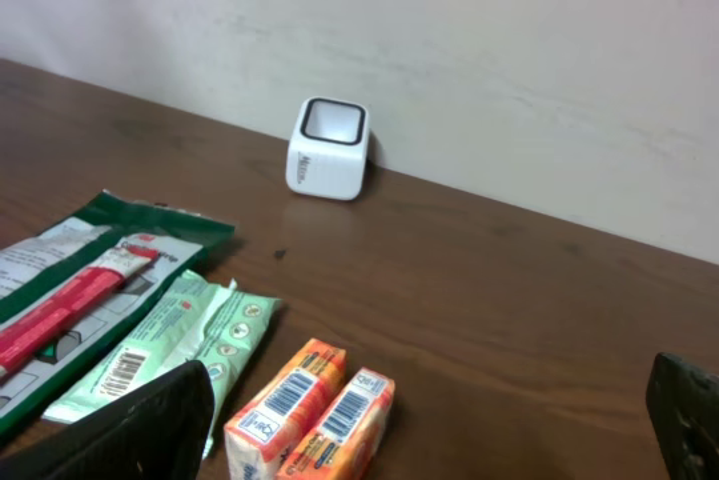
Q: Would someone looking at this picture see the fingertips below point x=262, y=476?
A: no
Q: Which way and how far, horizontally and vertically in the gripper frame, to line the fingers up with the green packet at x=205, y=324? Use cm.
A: 14.4 left, 9.9 down
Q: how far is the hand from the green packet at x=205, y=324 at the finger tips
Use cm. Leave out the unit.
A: 23.8
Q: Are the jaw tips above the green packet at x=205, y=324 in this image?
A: no
